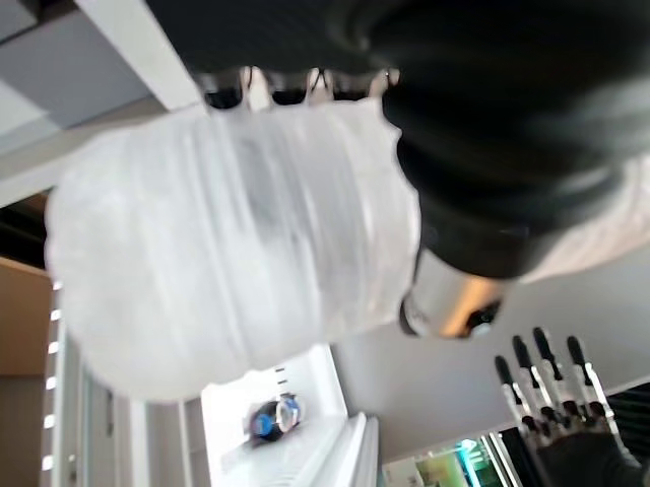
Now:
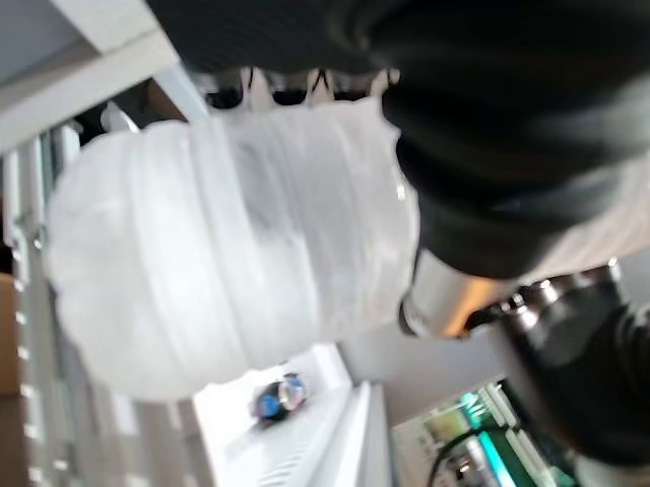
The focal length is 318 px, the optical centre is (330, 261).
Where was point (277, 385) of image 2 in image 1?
[274, 404]
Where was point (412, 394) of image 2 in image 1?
[407, 431]
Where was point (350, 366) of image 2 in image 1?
[348, 396]
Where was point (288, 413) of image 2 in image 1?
[282, 435]
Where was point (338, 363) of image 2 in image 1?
[337, 390]
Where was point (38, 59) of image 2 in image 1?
[103, 109]
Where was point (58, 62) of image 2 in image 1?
[120, 114]
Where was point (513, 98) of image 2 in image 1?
on the gripper
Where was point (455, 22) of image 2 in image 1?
on the gripper
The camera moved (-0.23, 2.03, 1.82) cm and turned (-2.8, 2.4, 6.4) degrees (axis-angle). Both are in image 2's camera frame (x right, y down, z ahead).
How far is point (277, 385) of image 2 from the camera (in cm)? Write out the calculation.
In image 1: (274, 404)
Lens distortion: small
Corrected for the turn = (274, 404) rotated by (2.8, -2.4, -6.4) degrees = (277, 393)
Shift in y = 393 − 385 = 8 px, too small to triangulate
Estimated depth ≈ 50.0 cm
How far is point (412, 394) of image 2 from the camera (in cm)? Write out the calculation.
In image 1: (407, 431)
Lens distortion: small
Corrected for the turn = (407, 431) rotated by (2.8, -2.4, -6.4) degrees = (408, 401)
Shift in y = 401 − 394 = 7 px, too small to triangulate
Estimated depth ≈ 51.7 cm
